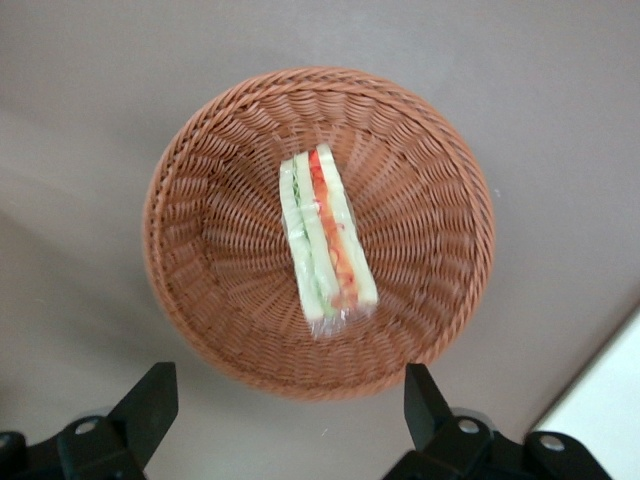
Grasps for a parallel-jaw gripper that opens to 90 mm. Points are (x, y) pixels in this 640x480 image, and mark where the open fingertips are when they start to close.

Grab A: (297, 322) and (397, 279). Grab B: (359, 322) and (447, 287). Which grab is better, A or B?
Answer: A

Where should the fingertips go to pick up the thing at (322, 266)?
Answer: [[285, 282], [380, 301]]

